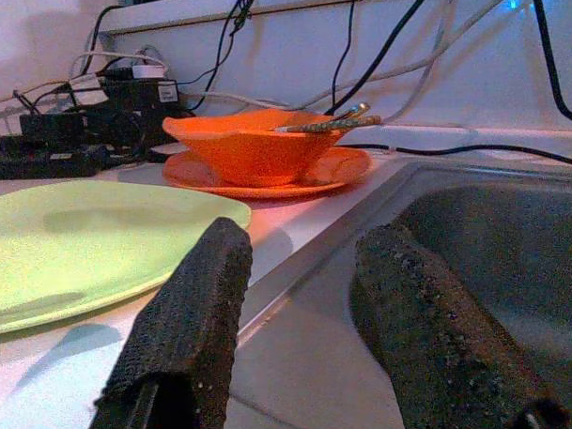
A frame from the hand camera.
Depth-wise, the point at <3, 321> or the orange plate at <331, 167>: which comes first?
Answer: The point at <3, 321>.
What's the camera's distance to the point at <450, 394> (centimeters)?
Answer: 6.2 cm.
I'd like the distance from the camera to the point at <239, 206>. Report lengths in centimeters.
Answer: 28.3 cm.
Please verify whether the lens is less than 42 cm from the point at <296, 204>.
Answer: Yep.
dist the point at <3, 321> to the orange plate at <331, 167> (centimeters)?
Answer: 31.0 cm.
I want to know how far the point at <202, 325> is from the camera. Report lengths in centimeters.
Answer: 6.3 cm.
